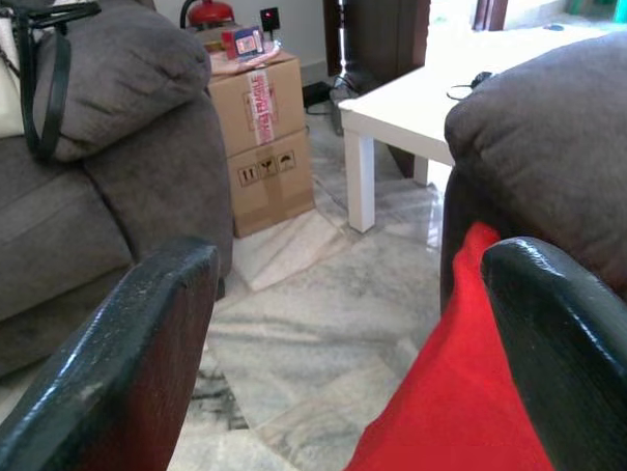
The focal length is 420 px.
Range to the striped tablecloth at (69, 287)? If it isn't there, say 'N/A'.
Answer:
N/A
